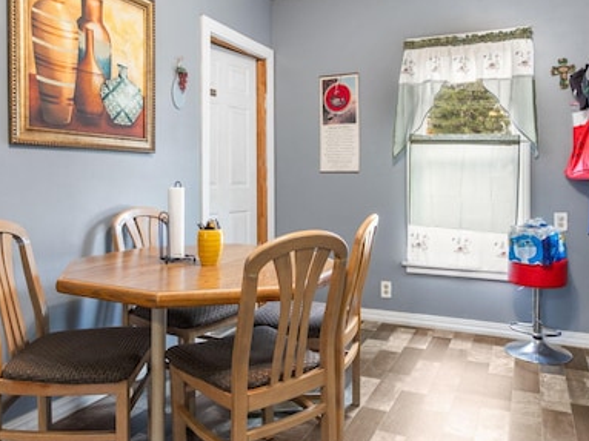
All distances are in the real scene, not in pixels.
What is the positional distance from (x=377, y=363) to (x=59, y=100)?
2.24 m

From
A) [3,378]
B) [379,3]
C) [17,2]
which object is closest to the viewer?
[3,378]

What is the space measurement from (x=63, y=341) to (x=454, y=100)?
285cm

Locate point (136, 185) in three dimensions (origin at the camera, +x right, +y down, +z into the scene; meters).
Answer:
(-0.88, -0.20, 2.73)

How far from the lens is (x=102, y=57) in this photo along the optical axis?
2428mm

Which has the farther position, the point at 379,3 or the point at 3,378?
the point at 379,3

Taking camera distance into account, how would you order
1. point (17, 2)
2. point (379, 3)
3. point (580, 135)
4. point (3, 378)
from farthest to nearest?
point (379, 3) > point (580, 135) > point (17, 2) > point (3, 378)

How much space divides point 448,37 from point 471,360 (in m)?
2.19

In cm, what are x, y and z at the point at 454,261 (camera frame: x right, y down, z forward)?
(116, 29, 355)

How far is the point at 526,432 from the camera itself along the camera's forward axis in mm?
2186

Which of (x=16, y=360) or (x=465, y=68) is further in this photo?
(x=465, y=68)

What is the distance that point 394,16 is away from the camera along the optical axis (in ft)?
11.8

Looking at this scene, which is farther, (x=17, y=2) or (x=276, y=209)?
(x=276, y=209)

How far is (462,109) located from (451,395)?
1927mm

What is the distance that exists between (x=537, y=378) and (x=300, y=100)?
2575 millimetres

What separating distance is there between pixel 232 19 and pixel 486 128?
1.98 m

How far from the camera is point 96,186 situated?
2467 millimetres

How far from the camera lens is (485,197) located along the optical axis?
341 centimetres

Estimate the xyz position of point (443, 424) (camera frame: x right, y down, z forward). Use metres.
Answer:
(0.67, 0.91, 2.26)

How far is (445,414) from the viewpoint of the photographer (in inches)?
93.1

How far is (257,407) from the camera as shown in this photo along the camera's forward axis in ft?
5.09

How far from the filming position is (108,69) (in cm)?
246

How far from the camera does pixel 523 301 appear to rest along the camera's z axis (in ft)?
11.2
